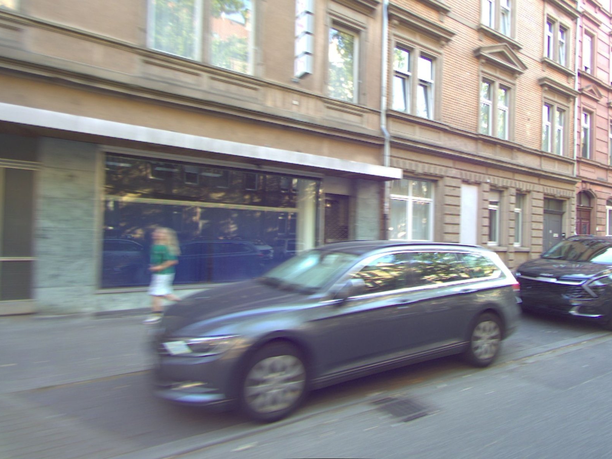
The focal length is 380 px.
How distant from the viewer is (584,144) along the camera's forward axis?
17.1 meters

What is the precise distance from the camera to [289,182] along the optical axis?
13.6m

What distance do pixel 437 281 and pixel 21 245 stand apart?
709cm

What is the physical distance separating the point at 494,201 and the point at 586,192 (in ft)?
23.9

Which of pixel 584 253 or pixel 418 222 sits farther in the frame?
pixel 418 222

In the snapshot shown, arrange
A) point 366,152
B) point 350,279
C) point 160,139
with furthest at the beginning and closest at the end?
point 366,152 → point 160,139 → point 350,279

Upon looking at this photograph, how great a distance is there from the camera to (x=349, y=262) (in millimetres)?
3781

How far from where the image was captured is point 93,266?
7156 millimetres

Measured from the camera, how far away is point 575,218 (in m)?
16.8

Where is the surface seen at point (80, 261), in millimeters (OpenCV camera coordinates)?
(-4040, 556, 7058)

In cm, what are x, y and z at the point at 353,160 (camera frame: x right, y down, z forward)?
(116, -160, 901)

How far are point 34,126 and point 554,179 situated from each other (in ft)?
56.0

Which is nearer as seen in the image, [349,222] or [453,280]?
[453,280]

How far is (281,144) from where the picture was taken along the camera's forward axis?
906 centimetres

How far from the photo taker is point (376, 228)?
34.2 feet

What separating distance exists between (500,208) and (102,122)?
12.7 meters

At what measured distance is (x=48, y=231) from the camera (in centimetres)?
686

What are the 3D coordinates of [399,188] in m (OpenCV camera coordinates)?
(2.97, -1.24, 11.74)

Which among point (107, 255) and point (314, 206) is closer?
point (107, 255)

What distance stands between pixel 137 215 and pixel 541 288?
8.04m

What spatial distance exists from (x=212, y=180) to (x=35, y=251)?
21.4 feet

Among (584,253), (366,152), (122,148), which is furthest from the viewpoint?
(366,152)

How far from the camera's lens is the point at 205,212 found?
877 centimetres
